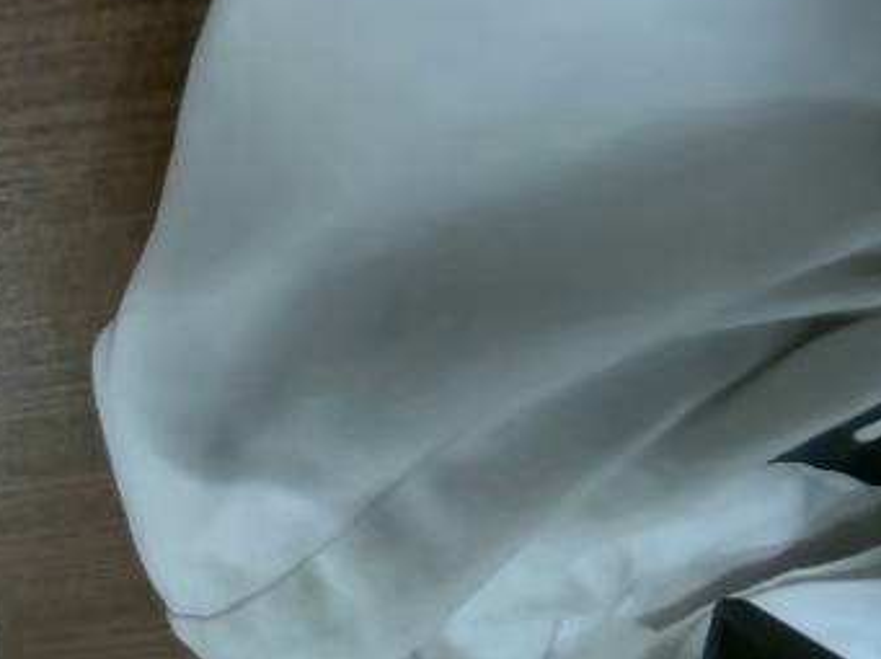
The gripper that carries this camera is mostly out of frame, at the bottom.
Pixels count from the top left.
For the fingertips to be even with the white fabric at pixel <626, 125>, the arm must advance 44 mm.
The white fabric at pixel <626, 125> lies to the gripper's right.
